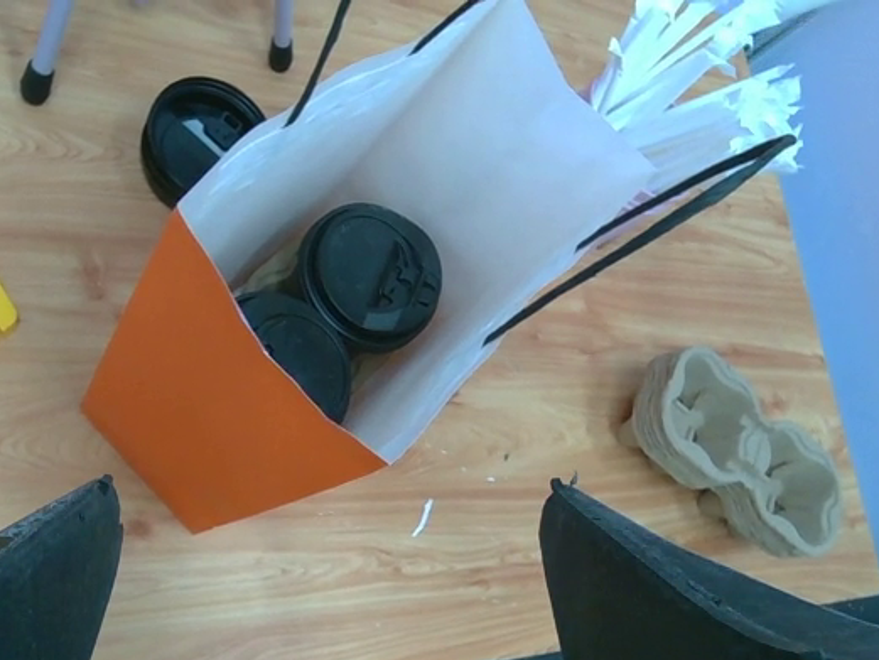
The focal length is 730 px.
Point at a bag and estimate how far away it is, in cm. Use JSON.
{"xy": [451, 134], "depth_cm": 38.6}
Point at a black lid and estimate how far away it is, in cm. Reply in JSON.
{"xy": [201, 117], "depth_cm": 51.5}
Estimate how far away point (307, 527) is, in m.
0.509
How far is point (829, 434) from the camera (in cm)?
78.2
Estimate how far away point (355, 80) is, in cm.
28.7
